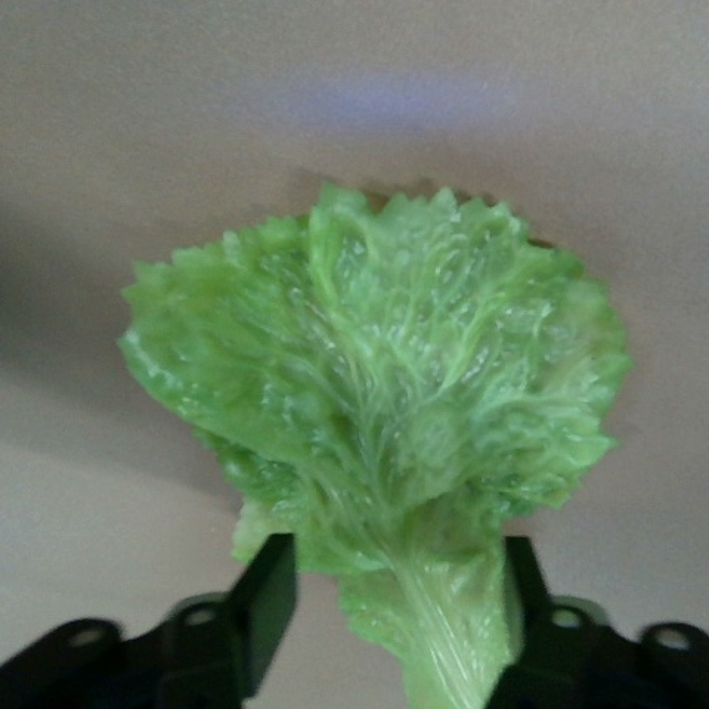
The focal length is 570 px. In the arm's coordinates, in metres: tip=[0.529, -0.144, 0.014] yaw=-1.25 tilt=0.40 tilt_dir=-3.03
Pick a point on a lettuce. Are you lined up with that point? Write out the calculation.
Lettuce: pixel (399, 375)
Spot straight below the gripper: (403, 565)
Gap right in the picture ≈ 0.002 m
Gap up in the picture ≈ 0.064 m
Picture right, in the arm's axes = (cos(yaw), sin(yaw)) = (cos(-1.25), sin(-1.25)) = (0.315, -0.949)
Picture up, in the arm's axes = (-sin(yaw), cos(yaw)) = (0.949, 0.315)
Move = gap right * picture right + gap up * picture up = 0.002 * (0.315, -0.949) + 0.064 * (0.949, 0.315) = (0.061, 0.018) m
New position = tip + move = (0.529, -0.144) + (0.061, 0.018) = (0.590, -0.126) m
Distance to move = sqrt(0.061^2 + 0.018^2) = 0.064 m
Lined up (within 0.02 m)? 0.064 >= 0.02, so no
